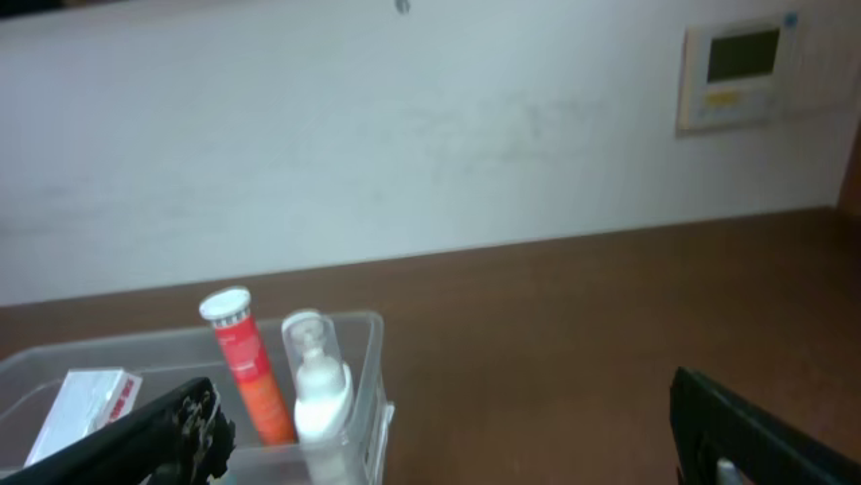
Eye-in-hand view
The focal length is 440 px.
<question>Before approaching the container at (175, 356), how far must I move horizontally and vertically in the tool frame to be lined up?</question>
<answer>8.5 inches left, then 6.8 inches down.</answer>
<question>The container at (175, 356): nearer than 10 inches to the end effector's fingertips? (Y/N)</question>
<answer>N.</answer>
